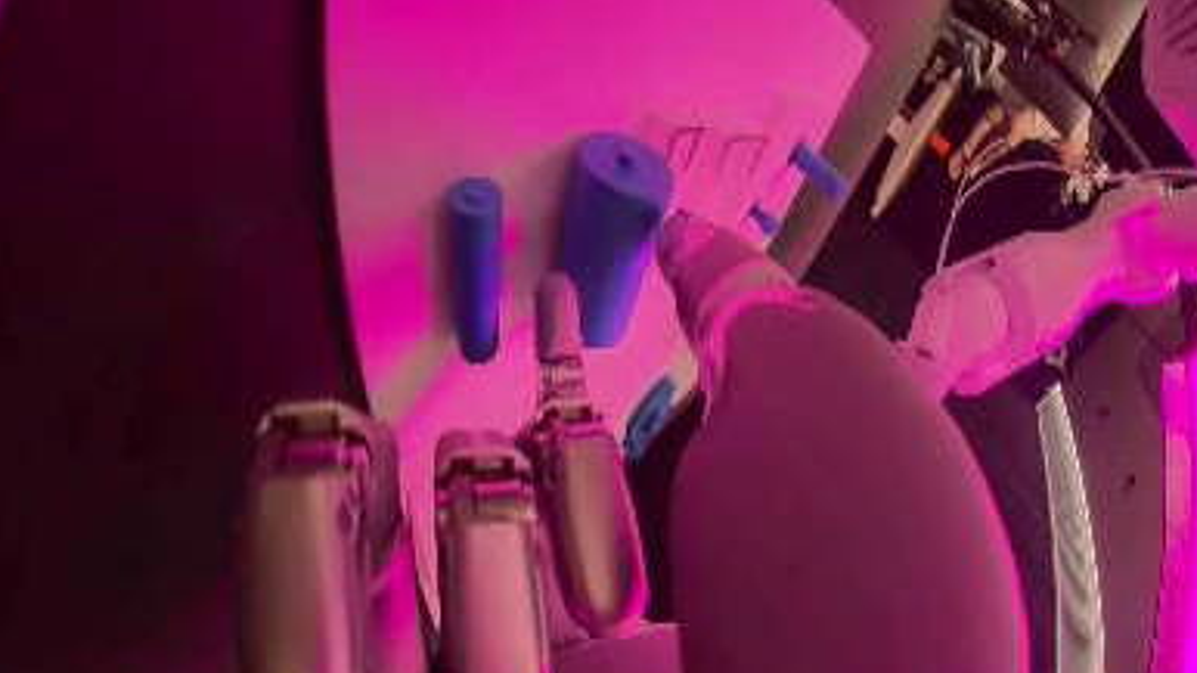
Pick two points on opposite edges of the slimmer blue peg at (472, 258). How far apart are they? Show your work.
Physical size ~ 4.8 cm
Edges: (472, 178), (472, 364)
Apparent size = 364 - 178 = 186 px
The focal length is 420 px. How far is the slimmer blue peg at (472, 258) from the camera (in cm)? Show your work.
Depth = focal length * physical size / apparent size = 420 * 4.8 / 186 = 10.8 cm
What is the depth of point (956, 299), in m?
0.376
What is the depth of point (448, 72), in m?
0.080
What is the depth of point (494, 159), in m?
0.106
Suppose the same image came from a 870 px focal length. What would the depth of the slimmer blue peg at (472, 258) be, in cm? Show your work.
Depth = focal length * physical size / apparent size = 870 * 4.8 / 186 = 22.5 cm
